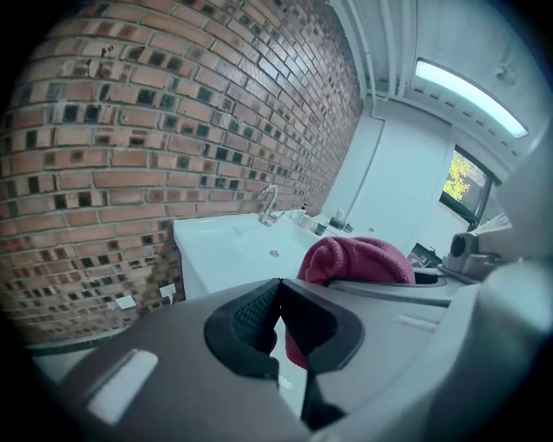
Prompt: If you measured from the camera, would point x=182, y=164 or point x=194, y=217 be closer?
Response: Point x=182, y=164.

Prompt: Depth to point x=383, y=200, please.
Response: 1.411 m.

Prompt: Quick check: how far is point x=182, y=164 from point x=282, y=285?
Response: 0.485 m.

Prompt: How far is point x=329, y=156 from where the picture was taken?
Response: 1.210 m.

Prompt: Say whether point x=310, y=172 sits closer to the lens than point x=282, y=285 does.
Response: No.

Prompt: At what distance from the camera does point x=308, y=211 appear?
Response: 1.523 m.

